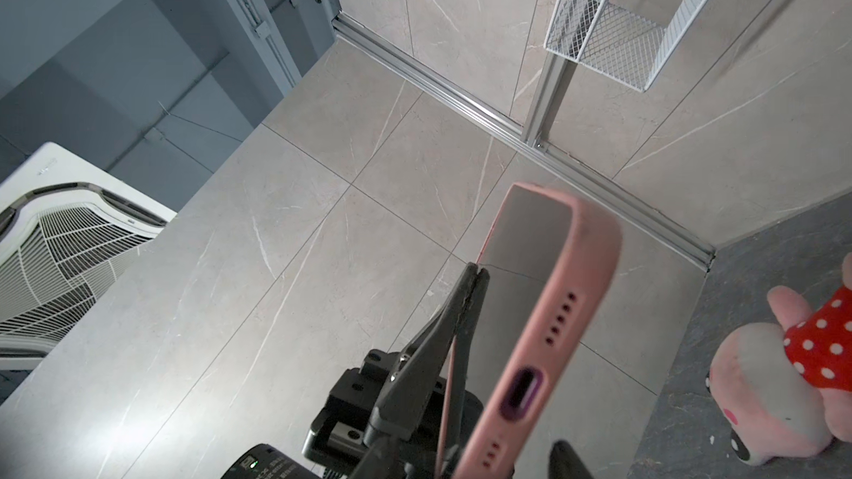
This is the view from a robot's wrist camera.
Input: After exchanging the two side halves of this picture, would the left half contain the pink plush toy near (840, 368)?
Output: yes
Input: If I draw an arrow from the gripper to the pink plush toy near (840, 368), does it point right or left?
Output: right
